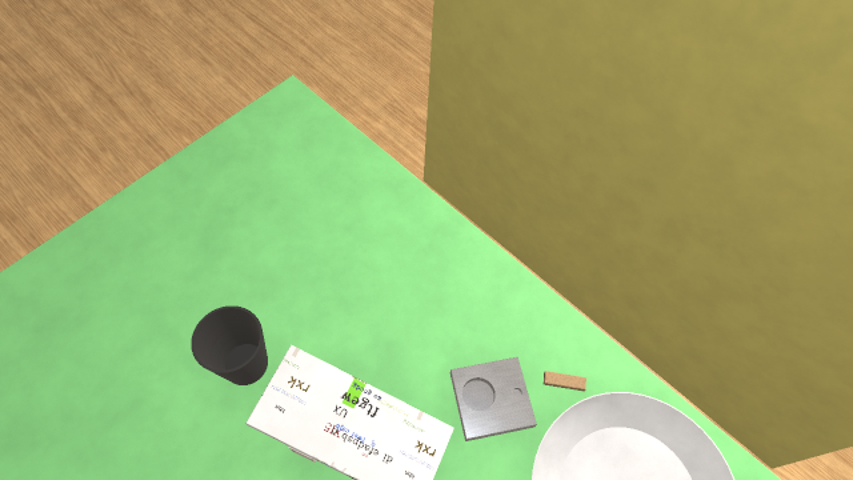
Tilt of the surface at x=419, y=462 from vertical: 79°
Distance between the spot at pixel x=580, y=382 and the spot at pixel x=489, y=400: 11.4 centimetres
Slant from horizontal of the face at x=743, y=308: 90°
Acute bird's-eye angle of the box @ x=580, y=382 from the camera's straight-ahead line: 85°
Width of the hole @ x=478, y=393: 4.0 centimetres
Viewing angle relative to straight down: 29°
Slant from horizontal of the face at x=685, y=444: 33°
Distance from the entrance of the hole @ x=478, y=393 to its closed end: 1.2 centimetres
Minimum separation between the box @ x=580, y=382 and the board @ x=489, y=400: 2.5 centimetres
